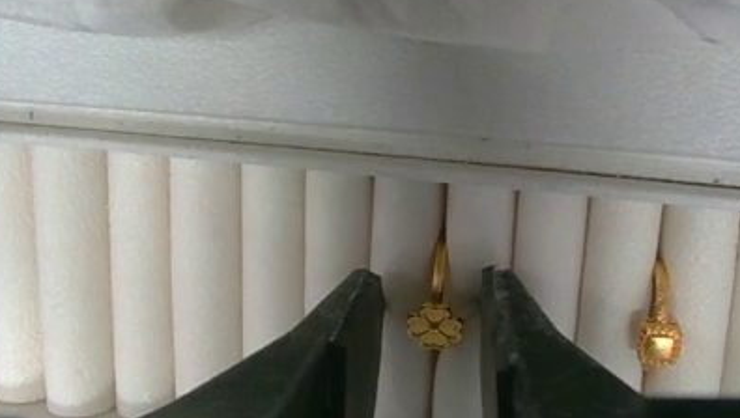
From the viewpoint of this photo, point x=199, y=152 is 14 centimeters away.
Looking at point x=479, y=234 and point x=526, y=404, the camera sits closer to point x=526, y=404.
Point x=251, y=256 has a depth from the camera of 16 centimeters.
